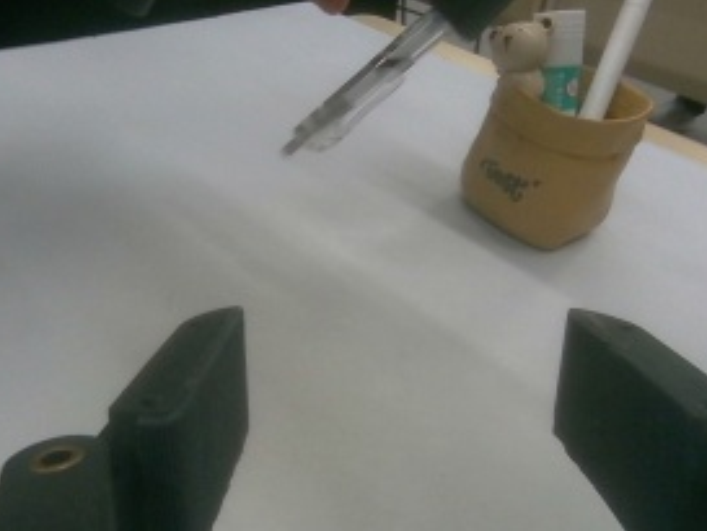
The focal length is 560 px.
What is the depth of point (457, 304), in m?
0.27
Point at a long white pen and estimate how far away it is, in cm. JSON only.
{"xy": [617, 63], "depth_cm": 28.3}
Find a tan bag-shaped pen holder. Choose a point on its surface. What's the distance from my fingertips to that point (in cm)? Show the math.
Where the fingertips would meet: at (395, 351), depth ≈ 11.2 cm
Tan bag-shaped pen holder: at (545, 164), depth ≈ 27.9 cm
Forward = object depth − fingertip depth = 27.9 − 11.2 = 16.7 cm
Right of the fingertips ≈ 8.8 cm
Down from the fingertips ≈ -8.1 cm
Total distance = √(forward² + right² + down²) = √(16.7² + 8.8² + (-8.1)²) = 20.5 cm
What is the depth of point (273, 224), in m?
0.31
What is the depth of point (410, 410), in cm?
22.4
